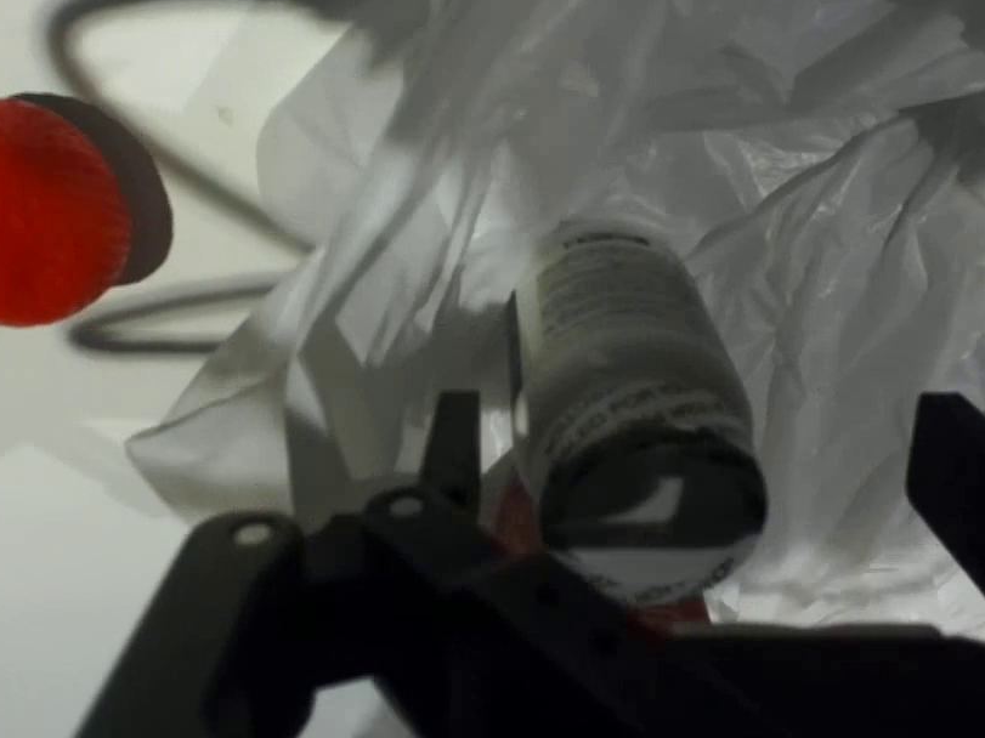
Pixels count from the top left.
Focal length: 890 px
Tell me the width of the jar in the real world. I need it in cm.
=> 4.0
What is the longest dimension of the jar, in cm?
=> 7.7
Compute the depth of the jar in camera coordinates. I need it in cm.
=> 15.7
